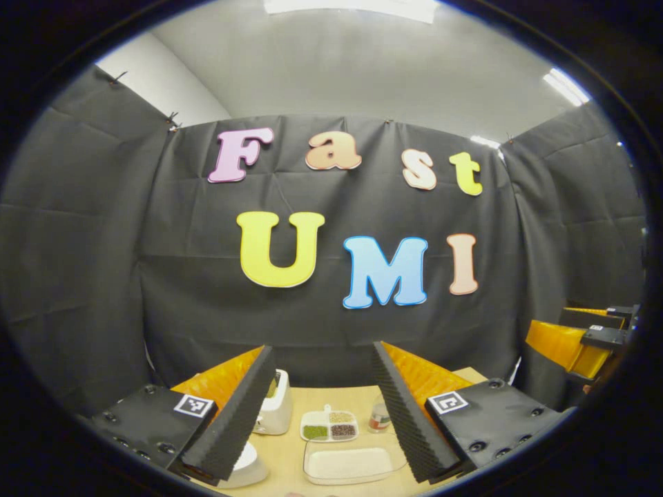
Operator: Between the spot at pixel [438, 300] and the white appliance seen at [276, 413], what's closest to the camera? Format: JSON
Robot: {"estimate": "white appliance seen at [276, 413]"}
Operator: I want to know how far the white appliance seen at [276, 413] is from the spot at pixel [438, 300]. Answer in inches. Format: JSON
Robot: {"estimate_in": 27}
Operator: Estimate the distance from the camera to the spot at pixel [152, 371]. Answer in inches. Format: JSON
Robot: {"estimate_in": 23}
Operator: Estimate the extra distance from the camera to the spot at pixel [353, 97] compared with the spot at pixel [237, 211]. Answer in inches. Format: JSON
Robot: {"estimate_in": 40}
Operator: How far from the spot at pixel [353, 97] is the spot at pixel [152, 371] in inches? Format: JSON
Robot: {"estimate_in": 110}
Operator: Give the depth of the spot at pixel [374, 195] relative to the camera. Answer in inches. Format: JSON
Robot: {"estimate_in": 30}
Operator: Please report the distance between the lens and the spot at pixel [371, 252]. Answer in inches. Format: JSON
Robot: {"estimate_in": 29}
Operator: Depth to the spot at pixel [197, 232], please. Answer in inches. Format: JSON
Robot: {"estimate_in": 27}
